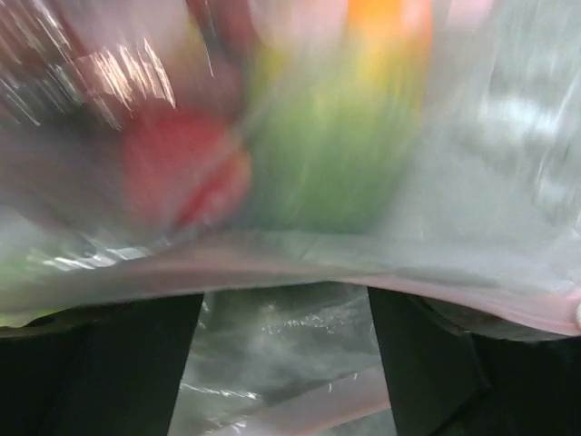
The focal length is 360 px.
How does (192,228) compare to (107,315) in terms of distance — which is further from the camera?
(192,228)

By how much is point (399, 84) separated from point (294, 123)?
1.95 inches

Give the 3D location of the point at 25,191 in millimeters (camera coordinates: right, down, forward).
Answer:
(-124, -11, 161)

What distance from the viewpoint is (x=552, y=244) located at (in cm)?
14.9

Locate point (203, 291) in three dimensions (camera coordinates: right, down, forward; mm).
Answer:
(-41, 33, 156)

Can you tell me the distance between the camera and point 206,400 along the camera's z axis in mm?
159

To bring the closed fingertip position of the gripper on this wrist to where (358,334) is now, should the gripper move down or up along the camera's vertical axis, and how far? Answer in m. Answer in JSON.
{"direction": "down", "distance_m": 0.033}

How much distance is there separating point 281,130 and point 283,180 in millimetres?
22

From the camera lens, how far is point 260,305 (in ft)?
0.522

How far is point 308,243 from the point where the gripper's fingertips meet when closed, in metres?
0.012

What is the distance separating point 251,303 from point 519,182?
0.421 ft

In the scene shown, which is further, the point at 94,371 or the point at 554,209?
the point at 554,209

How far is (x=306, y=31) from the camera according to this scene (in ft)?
0.522

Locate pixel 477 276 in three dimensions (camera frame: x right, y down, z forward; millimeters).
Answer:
(76, 26, 151)

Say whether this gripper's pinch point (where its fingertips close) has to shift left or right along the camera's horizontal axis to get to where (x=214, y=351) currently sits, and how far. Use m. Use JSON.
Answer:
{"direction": "left", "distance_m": 0.032}

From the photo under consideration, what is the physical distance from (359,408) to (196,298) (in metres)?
0.084

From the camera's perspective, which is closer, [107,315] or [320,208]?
[107,315]

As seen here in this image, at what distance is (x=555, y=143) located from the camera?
15.2cm

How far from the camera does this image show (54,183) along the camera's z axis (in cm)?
16.1

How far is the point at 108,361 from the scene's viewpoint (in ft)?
0.245

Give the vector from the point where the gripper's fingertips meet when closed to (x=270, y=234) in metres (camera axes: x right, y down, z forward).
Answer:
(-0.007, -0.010, 0.006)

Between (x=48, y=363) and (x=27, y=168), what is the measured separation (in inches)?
5.59

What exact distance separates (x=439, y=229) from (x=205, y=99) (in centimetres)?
11.8

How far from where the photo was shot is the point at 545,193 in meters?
0.151

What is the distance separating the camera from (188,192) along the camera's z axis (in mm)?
156
